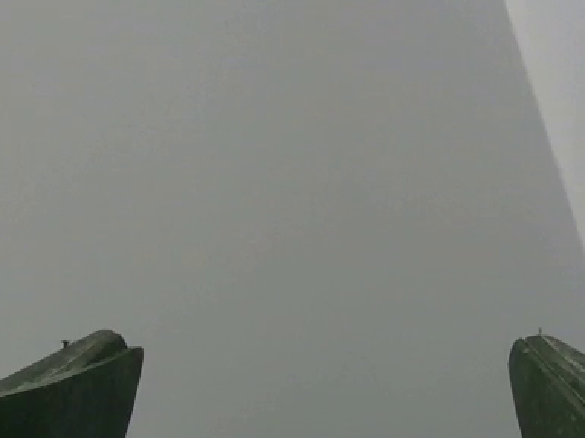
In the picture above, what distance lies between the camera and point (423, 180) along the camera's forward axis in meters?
0.438

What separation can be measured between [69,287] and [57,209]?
0.043 meters

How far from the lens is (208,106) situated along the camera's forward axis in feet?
1.272

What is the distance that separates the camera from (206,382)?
0.392 metres

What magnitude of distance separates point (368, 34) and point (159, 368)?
238 millimetres

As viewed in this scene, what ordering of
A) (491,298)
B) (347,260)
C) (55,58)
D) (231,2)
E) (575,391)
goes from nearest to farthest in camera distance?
(575,391) → (55,58) → (231,2) → (347,260) → (491,298)

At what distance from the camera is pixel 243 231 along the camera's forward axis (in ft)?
1.306

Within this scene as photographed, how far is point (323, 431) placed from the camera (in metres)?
0.417

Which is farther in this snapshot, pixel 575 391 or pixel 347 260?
pixel 347 260

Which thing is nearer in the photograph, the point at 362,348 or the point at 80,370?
the point at 80,370

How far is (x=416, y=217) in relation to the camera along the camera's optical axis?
0.437m

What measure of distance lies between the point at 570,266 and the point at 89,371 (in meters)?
0.436

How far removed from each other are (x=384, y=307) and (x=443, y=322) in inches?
1.88

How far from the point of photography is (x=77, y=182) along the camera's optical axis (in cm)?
36.6

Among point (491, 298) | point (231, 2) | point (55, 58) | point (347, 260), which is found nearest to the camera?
point (55, 58)

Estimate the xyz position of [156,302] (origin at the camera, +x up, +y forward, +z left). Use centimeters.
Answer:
(-4.8, 38.3, 7.7)

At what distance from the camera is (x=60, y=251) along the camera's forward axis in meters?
0.365

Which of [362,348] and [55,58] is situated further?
[362,348]

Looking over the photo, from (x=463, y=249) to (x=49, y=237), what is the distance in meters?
0.262

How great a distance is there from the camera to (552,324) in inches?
18.82

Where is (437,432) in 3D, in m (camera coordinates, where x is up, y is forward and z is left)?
(-0.149, 0.447, -0.101)

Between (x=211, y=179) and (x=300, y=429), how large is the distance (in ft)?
0.541

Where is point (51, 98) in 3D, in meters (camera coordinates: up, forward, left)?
(0.062, 0.359, 0.125)
